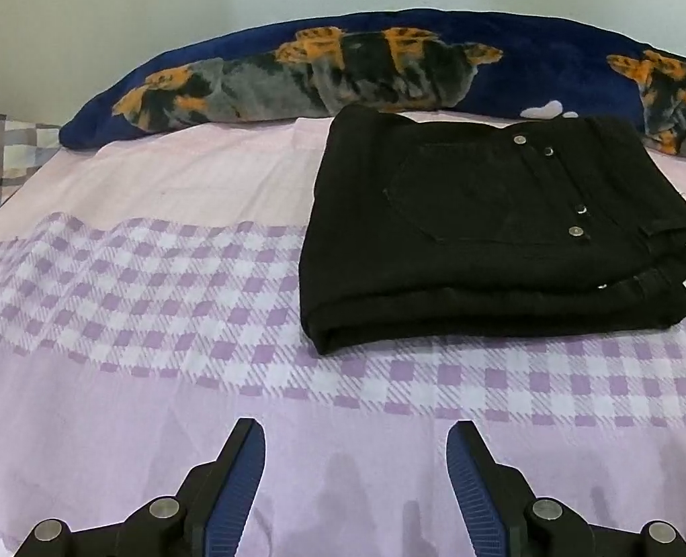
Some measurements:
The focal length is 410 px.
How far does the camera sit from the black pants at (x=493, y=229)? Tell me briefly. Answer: Maybe 10.4 inches.
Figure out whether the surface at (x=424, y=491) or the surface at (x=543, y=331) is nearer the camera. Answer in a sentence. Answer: The surface at (x=424, y=491) is nearer.
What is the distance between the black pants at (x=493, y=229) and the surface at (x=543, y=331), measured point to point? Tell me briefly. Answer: Roughly 3.0 inches.
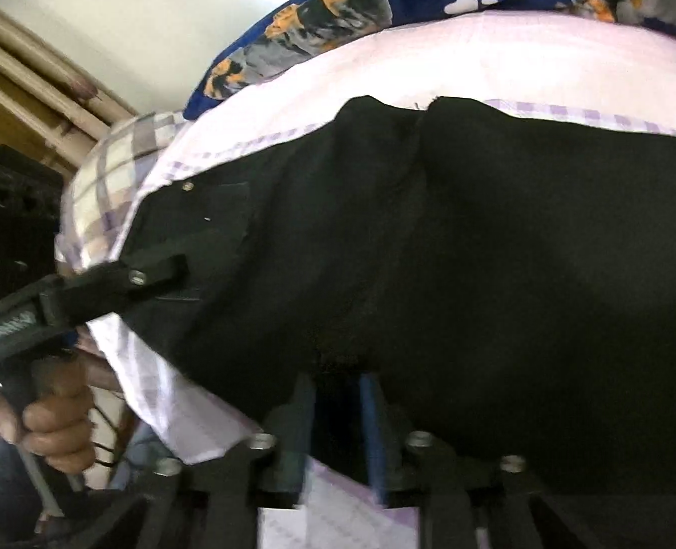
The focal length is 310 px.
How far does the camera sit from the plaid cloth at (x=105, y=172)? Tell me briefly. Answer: Maybe 22.8 inches.
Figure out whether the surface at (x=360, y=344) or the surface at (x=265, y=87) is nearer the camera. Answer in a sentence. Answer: The surface at (x=360, y=344) is nearer.
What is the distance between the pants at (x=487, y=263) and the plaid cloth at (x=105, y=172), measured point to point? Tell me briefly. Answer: Roughly 32.4 inches.
